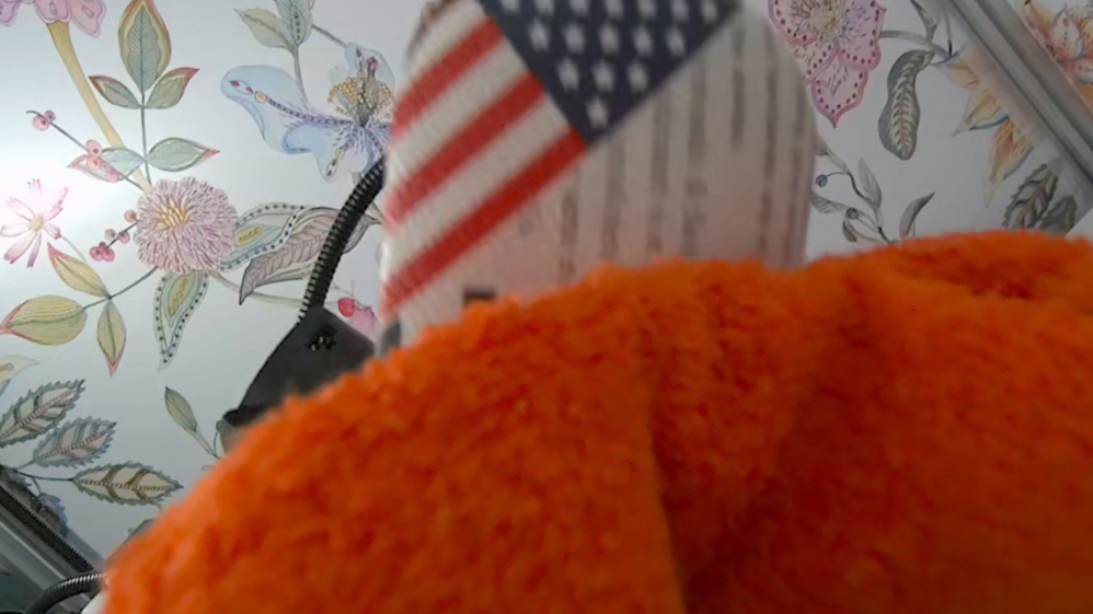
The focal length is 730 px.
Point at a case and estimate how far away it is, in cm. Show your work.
Position in the image: (593, 127)
Edge pixels: (384, 166), (800, 77)
Size in the image = √((800 - 384)² + (166 - 77)²) = 425 px
True size ≈ 5.4 cm
Depth = focal length · true size / size in the image = 730 · 5.4 / 425 = 9.3 cm
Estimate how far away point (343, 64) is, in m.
0.73
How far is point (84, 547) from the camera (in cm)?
75.9
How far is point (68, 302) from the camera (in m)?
0.73
